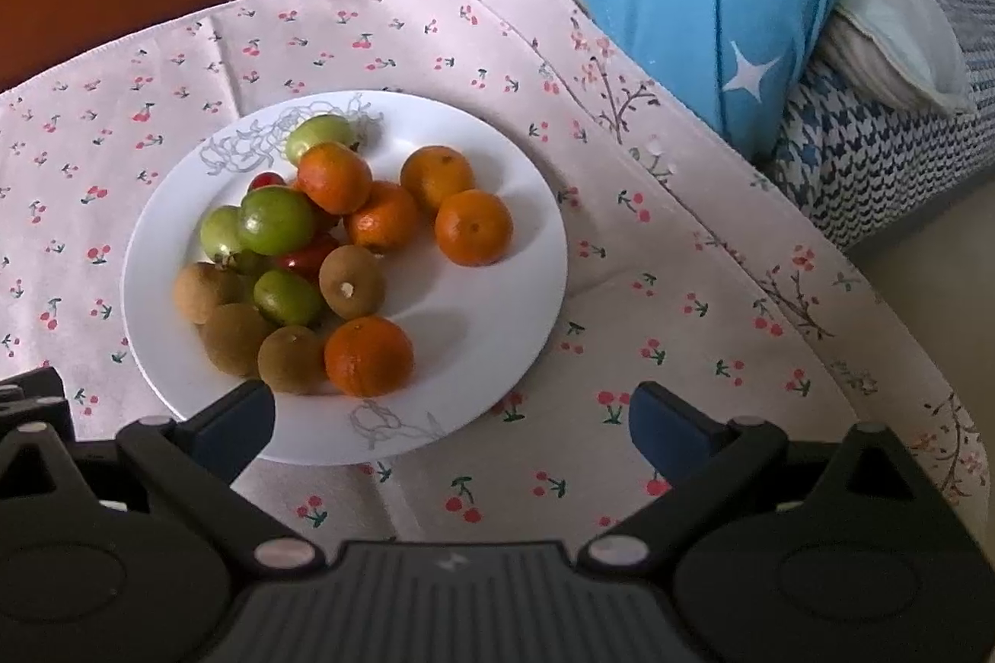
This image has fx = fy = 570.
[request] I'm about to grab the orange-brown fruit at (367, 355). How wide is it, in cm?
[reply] 3.4
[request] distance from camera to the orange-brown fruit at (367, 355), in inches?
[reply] 8.0
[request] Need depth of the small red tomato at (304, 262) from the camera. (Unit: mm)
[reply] 239
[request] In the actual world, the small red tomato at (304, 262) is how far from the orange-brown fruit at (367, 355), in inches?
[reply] 2.3
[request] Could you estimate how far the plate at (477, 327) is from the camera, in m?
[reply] 0.235
